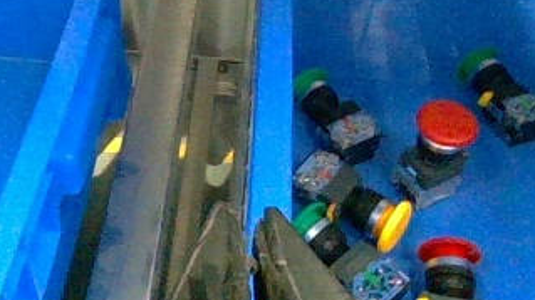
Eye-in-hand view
The depth of the red button located at x=446, y=124 is 46.1 cm.
To fit around the red button located at x=446, y=124, the fingers should spread 4.1 cm.
